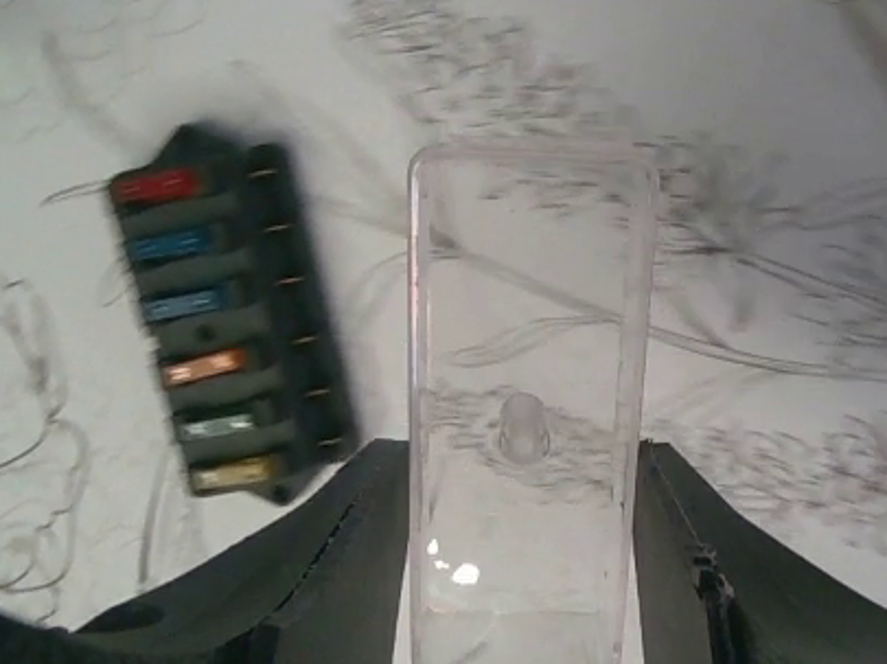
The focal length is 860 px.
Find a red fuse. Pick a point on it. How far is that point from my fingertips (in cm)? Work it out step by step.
Where the fingertips would meet: at (497, 462), depth ≈ 14.9 cm
Red fuse: at (165, 187), depth ≈ 21.7 cm
Forward = object depth - fingertip depth = 21.7 - 14.9 = 6.8 cm
Right of the fingertips ≈ -8.7 cm
Down from the fingertips ≈ -6.1 cm
Straight-line distance = √(forward² + right² + down²) = √(6.8² + (-8.7)² + (-6.1)²) = 12.6 cm
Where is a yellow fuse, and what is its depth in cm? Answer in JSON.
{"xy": [252, 472], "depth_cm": 23.0}
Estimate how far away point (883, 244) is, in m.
0.241
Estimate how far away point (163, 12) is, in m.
0.243
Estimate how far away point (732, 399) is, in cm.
25.3
